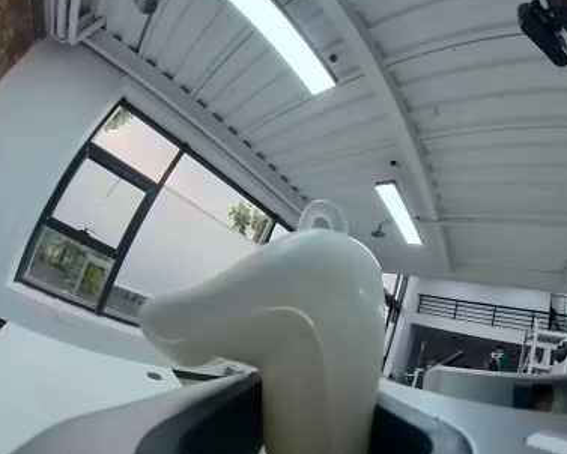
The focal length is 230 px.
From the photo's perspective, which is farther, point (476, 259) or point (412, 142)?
point (476, 259)

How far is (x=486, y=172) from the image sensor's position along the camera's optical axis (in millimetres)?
1661

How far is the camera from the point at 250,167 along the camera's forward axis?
286.0 cm

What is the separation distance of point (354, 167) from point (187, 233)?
6.847 ft

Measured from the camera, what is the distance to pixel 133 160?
2253mm

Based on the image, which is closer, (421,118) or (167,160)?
(421,118)

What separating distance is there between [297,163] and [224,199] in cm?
105.5

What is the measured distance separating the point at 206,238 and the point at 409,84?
261.7 centimetres

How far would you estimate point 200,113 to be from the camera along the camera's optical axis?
2415mm

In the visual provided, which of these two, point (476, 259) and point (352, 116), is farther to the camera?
point (476, 259)

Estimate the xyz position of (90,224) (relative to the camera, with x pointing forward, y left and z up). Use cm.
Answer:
(194.5, 194.7, 8.8)

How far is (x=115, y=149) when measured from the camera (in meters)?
2.125

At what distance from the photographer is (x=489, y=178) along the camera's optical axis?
169.2 centimetres

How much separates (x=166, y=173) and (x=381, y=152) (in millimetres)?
2327

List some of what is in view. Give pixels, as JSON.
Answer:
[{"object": "soap dish", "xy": [300, 322]}]

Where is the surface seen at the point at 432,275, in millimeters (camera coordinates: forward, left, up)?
(3389, -2576, -781)

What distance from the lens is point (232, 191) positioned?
309.9cm

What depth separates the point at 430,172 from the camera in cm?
201.2
